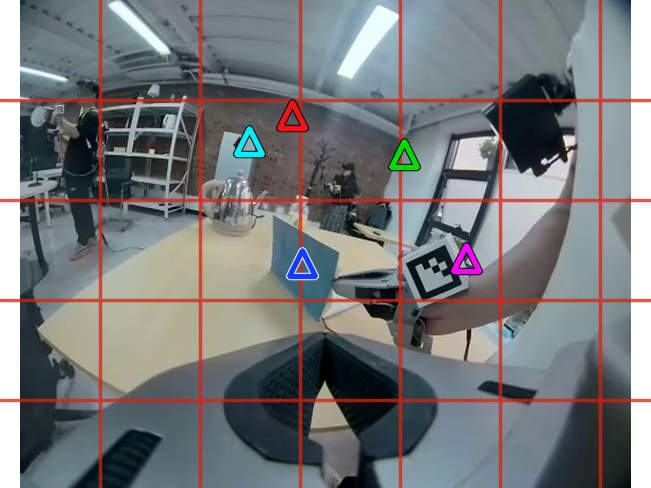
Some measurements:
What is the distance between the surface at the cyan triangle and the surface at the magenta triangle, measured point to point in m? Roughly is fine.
approx. 3.3 meters
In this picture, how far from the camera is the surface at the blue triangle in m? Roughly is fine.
approx. 0.3 meters
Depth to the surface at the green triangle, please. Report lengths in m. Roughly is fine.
approx. 3.0 meters
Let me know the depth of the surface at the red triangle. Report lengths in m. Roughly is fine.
approx. 2.7 meters
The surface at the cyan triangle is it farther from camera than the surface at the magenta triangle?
yep
